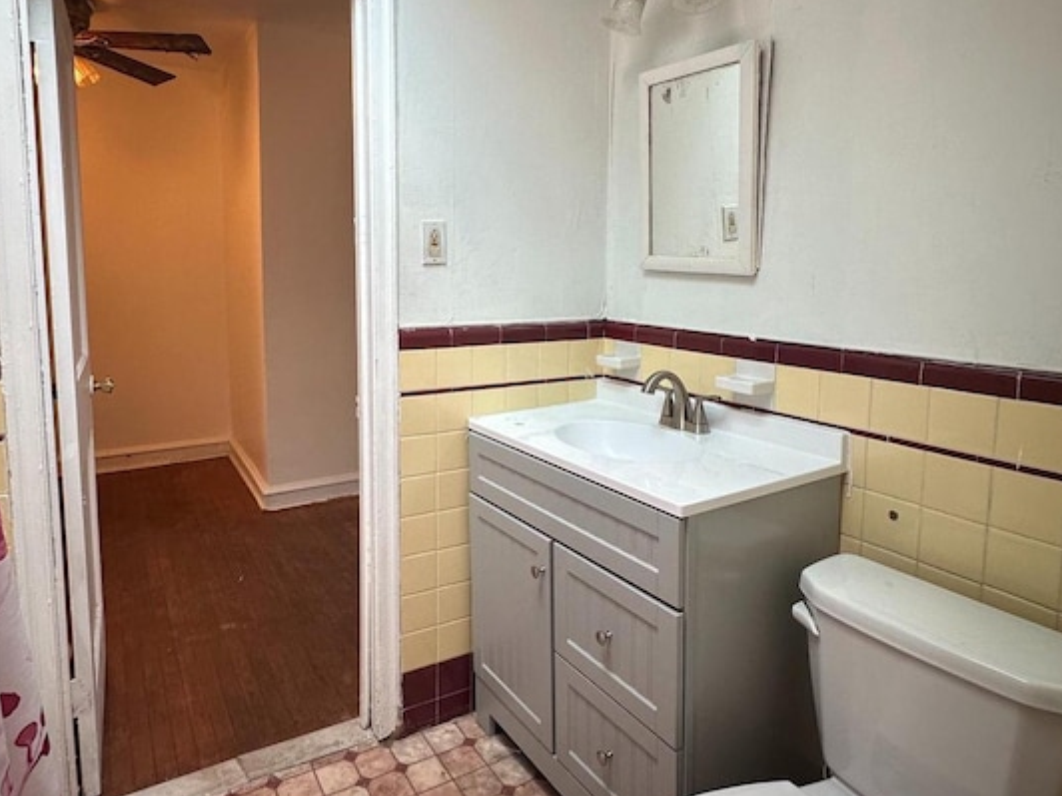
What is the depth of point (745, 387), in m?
1.573
